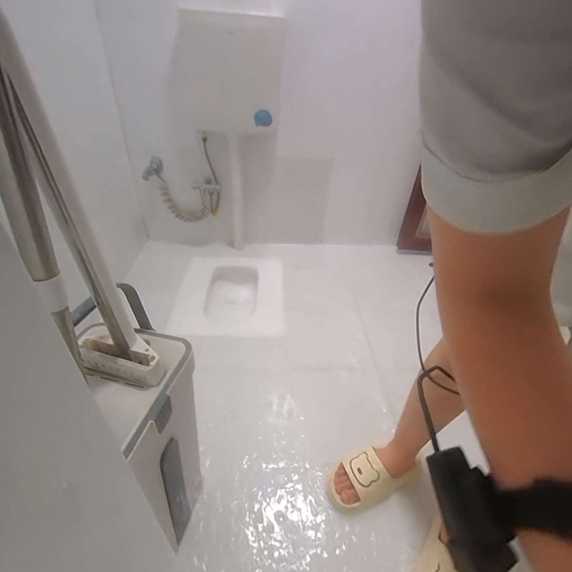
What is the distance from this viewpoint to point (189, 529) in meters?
0.650

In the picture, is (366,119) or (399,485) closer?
(399,485)

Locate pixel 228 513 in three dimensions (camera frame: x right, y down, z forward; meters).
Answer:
(-0.122, 0.484, 0.678)

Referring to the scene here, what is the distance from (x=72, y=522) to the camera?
0.582 meters

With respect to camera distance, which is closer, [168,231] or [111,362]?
[111,362]

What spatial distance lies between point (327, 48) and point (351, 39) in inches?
5.98

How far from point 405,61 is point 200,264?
1.296 meters

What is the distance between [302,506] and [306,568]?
0.328 ft

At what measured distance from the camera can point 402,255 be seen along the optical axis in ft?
4.851

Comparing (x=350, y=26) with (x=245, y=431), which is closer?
(x=245, y=431)

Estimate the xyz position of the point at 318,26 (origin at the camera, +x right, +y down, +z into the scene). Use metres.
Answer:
(0.121, -0.975, 1.199)

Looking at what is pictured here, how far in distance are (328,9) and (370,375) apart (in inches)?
53.67

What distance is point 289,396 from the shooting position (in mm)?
905

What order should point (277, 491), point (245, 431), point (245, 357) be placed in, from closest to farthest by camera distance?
point (277, 491)
point (245, 431)
point (245, 357)

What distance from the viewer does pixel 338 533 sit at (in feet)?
2.142

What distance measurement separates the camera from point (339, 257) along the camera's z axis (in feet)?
5.001

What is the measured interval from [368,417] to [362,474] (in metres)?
0.190

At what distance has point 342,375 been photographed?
0.971 metres

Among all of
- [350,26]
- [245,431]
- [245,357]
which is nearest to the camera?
[245,431]

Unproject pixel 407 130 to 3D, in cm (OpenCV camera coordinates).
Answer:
(58.3, -74.8, 153.4)

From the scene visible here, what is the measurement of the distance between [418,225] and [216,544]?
1426 millimetres

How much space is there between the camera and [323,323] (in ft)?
3.935

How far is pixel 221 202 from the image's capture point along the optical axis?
1.429 m
